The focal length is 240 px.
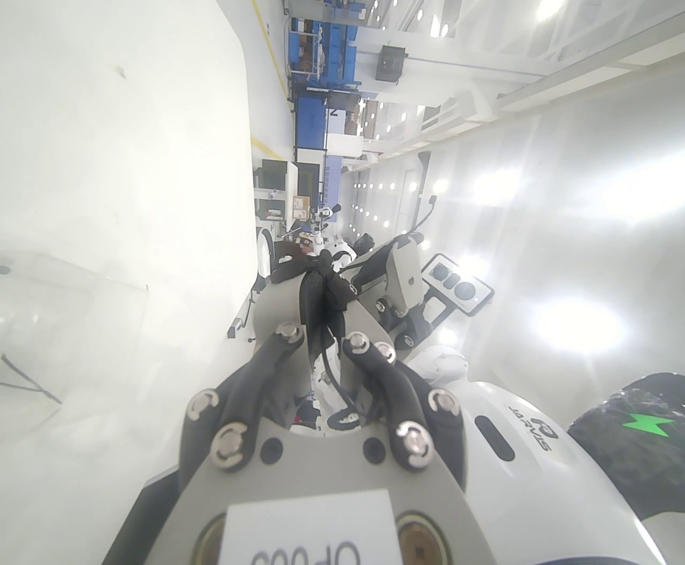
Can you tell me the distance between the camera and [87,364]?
0.199 meters

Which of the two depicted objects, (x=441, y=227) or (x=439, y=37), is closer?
(x=439, y=37)

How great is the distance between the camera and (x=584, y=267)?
319.7 centimetres

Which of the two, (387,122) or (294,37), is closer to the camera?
(294,37)

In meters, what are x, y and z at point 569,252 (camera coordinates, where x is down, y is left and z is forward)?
(-0.389, -3.375, 3.355)

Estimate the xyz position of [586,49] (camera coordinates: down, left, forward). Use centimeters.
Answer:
(-304.0, -338.7, 313.9)

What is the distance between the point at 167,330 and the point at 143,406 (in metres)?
0.087

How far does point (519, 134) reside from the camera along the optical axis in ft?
13.161

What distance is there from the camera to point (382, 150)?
20.875 feet

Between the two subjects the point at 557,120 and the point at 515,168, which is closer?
the point at 557,120

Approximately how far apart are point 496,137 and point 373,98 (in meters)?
2.481

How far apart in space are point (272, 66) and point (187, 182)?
14.606 feet

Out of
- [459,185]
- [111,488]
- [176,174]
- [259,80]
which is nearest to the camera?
[111,488]

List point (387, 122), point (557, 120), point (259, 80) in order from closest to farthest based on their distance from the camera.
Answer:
point (259, 80), point (557, 120), point (387, 122)

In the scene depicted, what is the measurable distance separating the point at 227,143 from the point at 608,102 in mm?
4837

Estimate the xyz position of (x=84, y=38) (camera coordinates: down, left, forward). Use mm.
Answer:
(-191, 193, 188)

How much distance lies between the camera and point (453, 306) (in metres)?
0.234

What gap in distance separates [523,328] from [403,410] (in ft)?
16.649

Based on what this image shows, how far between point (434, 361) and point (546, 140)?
4887 millimetres

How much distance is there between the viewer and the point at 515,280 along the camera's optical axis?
4.084 metres

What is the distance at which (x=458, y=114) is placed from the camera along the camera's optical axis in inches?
179.51

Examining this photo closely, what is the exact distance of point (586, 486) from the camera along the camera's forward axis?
313 millimetres

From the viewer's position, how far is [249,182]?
66.6cm
